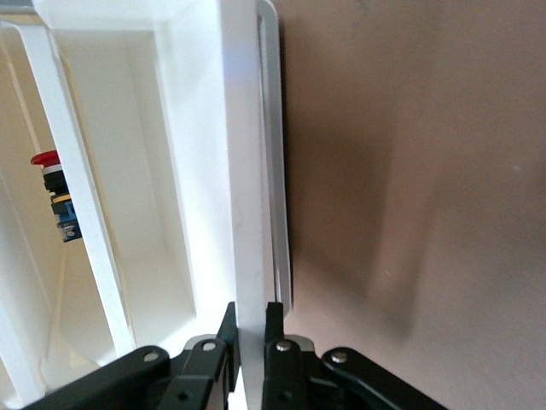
Prompt: The point at (291, 107): less than 10 centimetres from camera?
Response: No

Prompt: what depth is the point at (467, 143) at
Response: 14.3 centimetres

Prompt: Work out how far the red-capped switch at pixel (55, 196) is from the camera's viewpoint.
Response: 27.9 centimetres

Prompt: What's the camera's distance to the point at (205, 215)?
Response: 26.2 centimetres

Prompt: camera to the point at (502, 207) distance pls
Response: 13.6 centimetres

